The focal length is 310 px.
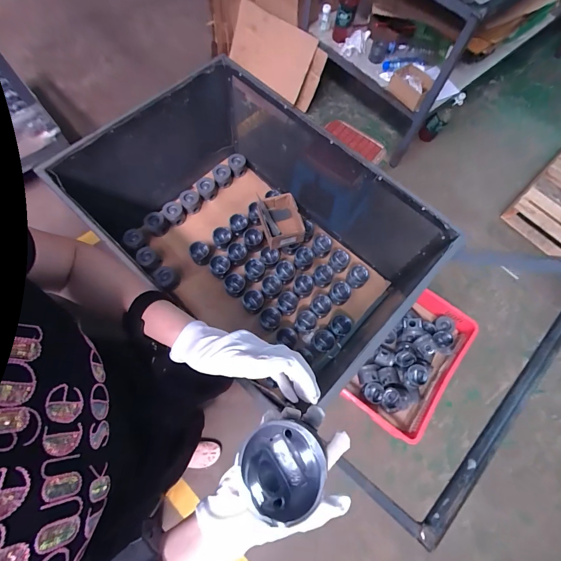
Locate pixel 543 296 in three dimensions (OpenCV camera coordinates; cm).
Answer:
(122.2, 7.3, 144.2)

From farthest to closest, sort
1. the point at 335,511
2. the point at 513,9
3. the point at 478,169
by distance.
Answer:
the point at 478,169 → the point at 513,9 → the point at 335,511

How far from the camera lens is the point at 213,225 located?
1441mm

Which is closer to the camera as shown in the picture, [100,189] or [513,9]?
[100,189]

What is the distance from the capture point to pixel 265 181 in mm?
1528

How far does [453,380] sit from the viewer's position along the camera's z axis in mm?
1504

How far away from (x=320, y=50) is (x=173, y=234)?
129.6 cm

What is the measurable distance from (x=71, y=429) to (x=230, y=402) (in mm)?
1180

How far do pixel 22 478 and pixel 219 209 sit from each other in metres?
1.312

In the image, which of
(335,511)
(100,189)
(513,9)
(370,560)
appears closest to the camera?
(335,511)

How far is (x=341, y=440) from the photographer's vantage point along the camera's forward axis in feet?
1.145

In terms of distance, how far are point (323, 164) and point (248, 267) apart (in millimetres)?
513

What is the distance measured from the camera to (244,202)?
141.4 centimetres

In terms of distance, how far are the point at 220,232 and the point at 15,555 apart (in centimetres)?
119.1

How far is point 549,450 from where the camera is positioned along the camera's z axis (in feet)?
4.297

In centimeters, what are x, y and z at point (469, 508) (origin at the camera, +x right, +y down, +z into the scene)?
(76.5, 92.6, 125.8)

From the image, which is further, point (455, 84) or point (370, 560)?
point (455, 84)

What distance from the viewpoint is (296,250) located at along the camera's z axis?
134.4cm

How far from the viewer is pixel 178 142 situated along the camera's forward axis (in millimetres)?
1438

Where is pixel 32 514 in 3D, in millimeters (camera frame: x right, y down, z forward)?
(-174, 164, 217)

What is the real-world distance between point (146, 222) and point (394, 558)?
1647 mm

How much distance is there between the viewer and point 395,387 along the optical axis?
1.328 m

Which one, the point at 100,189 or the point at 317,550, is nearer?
the point at 100,189
